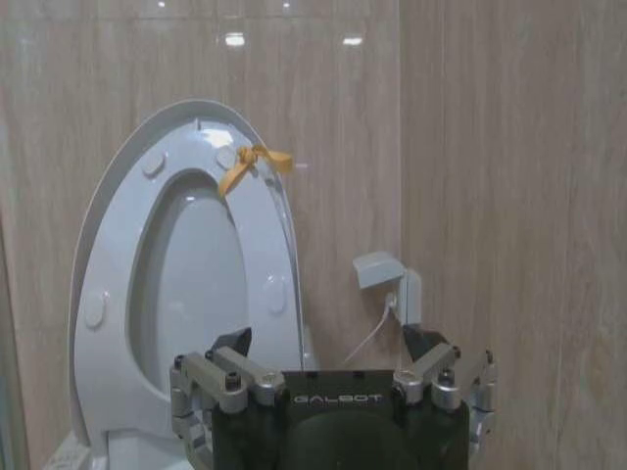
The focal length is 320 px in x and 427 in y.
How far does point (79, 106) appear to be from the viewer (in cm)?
81.9

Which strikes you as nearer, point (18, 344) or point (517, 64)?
point (517, 64)

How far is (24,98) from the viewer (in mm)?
808

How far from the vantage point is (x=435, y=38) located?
667mm

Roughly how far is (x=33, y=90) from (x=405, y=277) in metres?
1.006

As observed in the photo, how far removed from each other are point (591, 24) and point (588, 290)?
207 millimetres

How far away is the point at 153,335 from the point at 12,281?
1.894 feet

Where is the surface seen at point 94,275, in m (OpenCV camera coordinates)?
(-0.379, 0.047, 0.537)

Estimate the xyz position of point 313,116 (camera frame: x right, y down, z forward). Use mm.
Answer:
(-7, -254, 875)

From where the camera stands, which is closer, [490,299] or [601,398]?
[601,398]

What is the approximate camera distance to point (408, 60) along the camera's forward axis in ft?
2.676

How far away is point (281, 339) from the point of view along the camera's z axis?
52.6 centimetres

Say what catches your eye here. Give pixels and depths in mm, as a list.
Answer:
- lid [186, 275]: 595 mm

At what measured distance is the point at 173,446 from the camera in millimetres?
560

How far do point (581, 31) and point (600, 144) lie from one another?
0.097m

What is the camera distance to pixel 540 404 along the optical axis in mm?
401

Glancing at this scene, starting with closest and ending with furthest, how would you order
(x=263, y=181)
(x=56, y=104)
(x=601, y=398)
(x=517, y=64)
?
(x=601, y=398), (x=517, y=64), (x=263, y=181), (x=56, y=104)

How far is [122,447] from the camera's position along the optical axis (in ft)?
1.806
